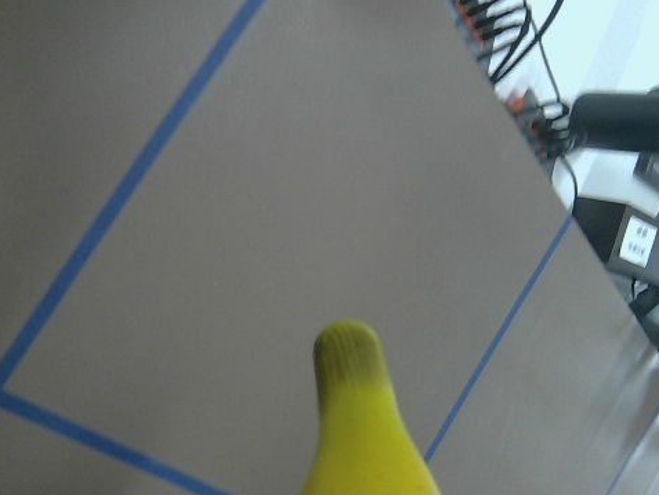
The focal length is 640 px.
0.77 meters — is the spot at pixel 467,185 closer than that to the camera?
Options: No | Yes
Yes
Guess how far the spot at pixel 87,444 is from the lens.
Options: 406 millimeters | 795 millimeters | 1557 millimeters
406 millimeters
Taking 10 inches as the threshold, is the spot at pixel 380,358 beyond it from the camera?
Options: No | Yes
No
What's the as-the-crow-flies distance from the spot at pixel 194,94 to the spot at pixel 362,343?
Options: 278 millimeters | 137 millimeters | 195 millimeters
278 millimeters
